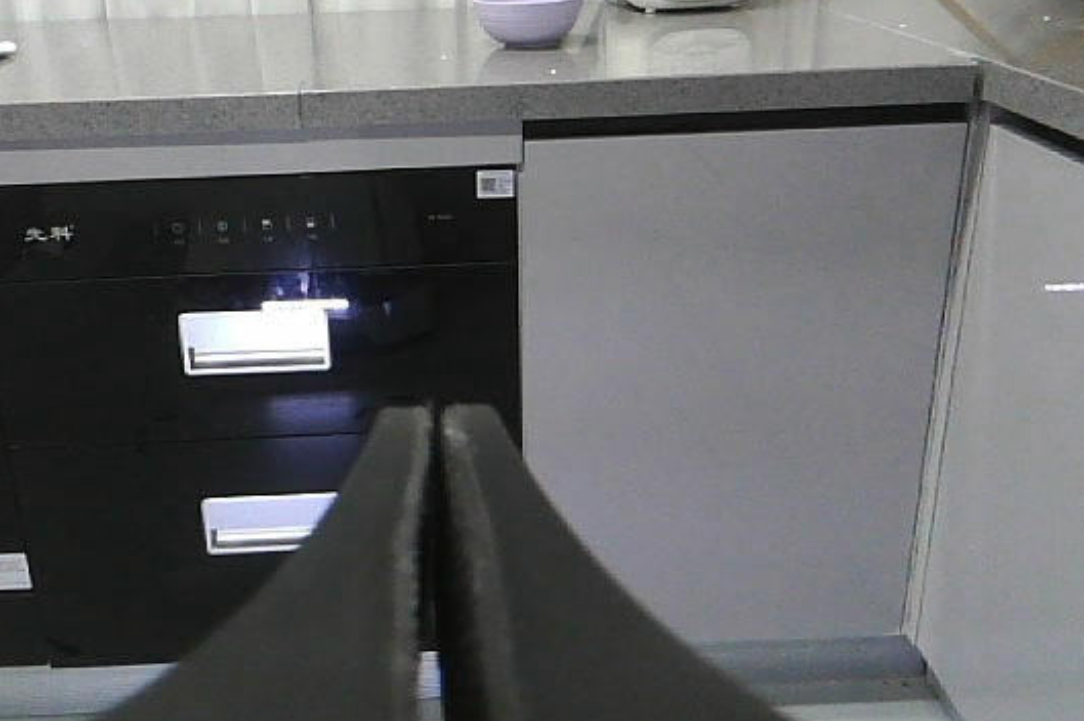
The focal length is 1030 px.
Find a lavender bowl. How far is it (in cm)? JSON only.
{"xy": [525, 19], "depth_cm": 119.1}
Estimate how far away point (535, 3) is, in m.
1.176
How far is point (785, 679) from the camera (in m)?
1.338
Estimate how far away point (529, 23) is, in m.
1.194
